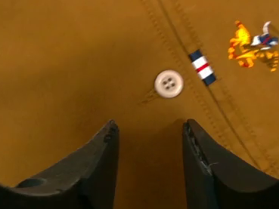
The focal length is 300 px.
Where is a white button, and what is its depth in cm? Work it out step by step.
Position in the image: (168, 82)
Edges: (159, 74), (179, 94)
Size in the image = sqrt((179 - 159)^2 + (94 - 74)^2) = 28 px
Real size ≈ 1.4 cm
Depth = focal length * real size / size in the image = 300 * 1.4 / 28 = 15.0 cm
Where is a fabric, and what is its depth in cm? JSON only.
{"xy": [42, 48], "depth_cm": 15.5}
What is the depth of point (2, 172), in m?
0.161
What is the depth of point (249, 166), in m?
0.088
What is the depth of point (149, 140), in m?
0.158
